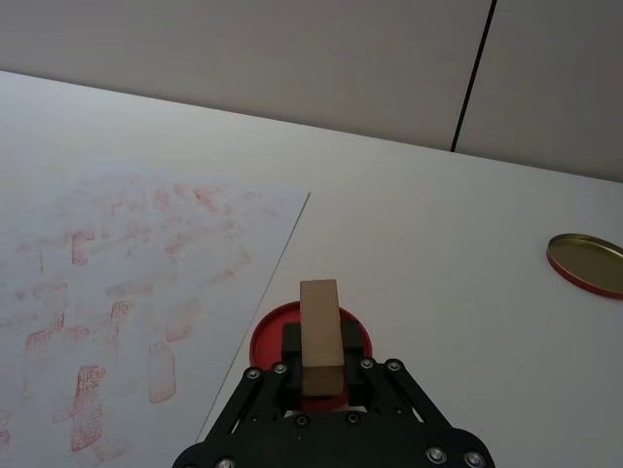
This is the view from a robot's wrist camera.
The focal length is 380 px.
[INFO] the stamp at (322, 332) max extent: 1.9 inches
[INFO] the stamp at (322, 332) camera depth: 6.3 inches
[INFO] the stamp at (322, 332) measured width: 0.7 inches
